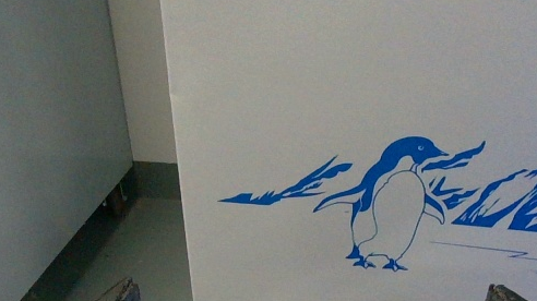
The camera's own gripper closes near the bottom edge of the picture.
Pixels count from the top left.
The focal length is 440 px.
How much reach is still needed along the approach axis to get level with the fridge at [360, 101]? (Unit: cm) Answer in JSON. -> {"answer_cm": 24.0}
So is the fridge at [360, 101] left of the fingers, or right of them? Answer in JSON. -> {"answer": "right"}
